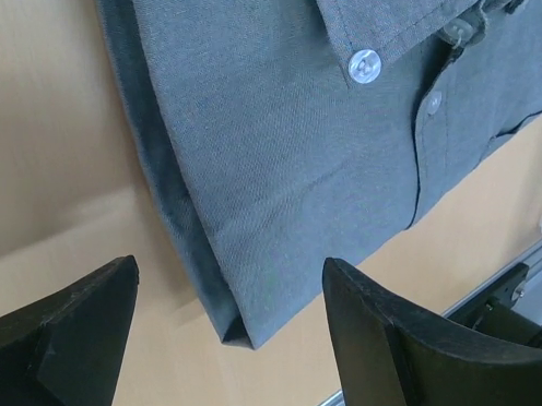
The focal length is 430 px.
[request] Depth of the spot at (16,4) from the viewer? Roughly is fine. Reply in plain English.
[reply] Looking through the camera, the spot at (16,4) is about 12 centimetres away.
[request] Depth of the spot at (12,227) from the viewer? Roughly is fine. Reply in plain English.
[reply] Looking through the camera, the spot at (12,227) is about 14 centimetres away.
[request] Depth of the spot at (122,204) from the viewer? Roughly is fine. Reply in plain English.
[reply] Looking through the camera, the spot at (122,204) is about 17 centimetres away.
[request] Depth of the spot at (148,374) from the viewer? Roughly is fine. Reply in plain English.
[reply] Looking through the camera, the spot at (148,374) is about 21 centimetres away.
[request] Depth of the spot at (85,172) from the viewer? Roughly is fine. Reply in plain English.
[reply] Looking through the camera, the spot at (85,172) is about 15 centimetres away.
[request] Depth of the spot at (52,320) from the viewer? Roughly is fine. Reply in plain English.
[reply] Looking through the camera, the spot at (52,320) is about 9 centimetres away.
